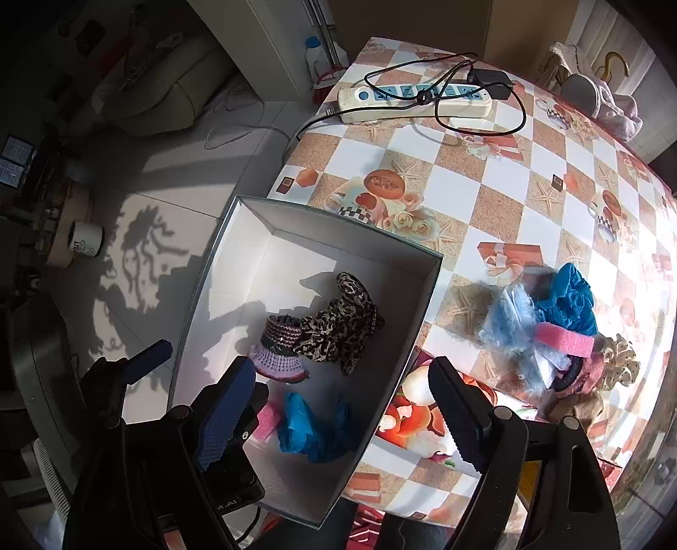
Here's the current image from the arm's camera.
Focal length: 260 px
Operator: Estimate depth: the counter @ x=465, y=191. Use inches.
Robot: 11.3 inches
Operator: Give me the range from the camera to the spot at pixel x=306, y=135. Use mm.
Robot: 343 millimetres
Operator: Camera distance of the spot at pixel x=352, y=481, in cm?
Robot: 26.8 centimetres
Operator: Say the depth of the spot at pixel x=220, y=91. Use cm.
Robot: 116.6 centimetres
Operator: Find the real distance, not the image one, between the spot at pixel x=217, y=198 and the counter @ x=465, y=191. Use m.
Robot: 1.076 metres
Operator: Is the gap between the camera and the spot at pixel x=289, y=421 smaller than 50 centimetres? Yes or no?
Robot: yes
